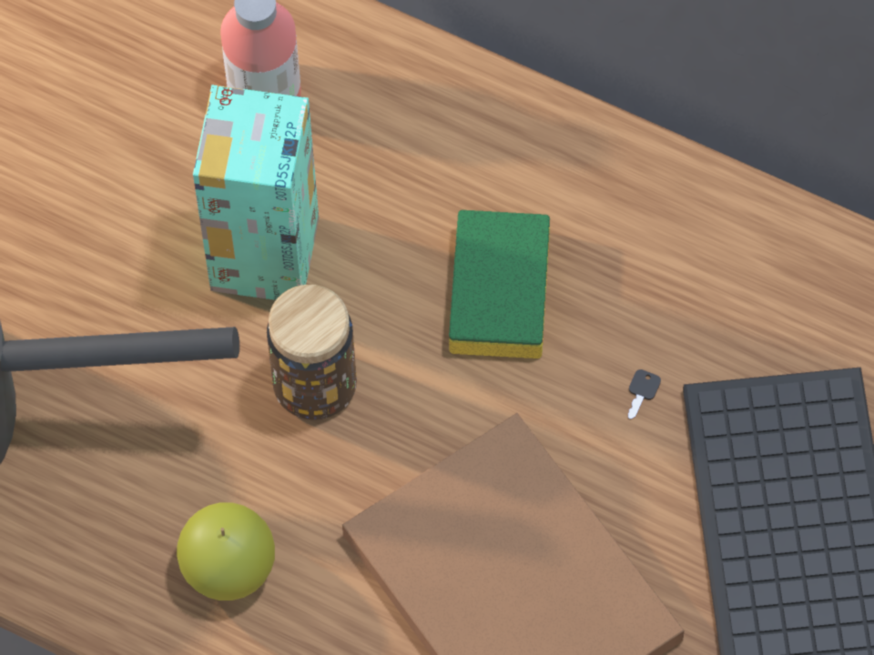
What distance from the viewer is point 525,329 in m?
2.775

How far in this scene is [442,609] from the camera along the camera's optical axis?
8.832 feet

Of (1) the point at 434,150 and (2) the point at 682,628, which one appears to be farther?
(1) the point at 434,150

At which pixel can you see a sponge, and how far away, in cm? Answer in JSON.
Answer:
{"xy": [499, 284], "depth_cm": 279.0}

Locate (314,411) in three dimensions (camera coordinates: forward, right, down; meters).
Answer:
(2.759, -0.088, 0.061)

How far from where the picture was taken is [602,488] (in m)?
2.754

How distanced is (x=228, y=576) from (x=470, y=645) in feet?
0.578

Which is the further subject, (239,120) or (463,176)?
(463,176)

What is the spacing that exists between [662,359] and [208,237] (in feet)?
1.130

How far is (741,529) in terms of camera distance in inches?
107.24

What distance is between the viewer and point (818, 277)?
282.3 centimetres

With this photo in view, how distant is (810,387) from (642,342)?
12.9 centimetres

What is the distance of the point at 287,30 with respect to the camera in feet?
9.184

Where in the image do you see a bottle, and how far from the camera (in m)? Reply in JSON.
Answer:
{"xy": [260, 48], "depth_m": 2.791}

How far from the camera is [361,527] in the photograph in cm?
271.9

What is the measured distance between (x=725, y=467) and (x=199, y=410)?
383 millimetres

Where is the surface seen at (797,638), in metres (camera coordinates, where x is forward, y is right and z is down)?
(2.685, 0.253, 0.218)

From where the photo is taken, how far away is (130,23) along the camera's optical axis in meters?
2.921
